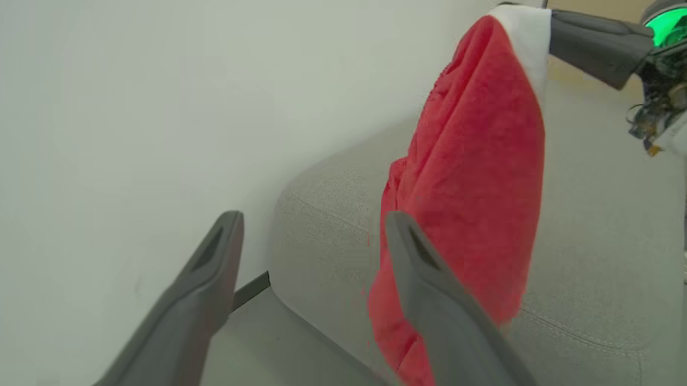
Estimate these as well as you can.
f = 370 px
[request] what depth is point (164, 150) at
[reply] 50.4 centimetres.
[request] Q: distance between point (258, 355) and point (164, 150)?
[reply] 41.0 centimetres.
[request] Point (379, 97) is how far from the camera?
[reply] 88.2 centimetres.
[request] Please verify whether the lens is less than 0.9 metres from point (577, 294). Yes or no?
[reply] Yes.
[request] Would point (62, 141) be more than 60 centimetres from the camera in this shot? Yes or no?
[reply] No.
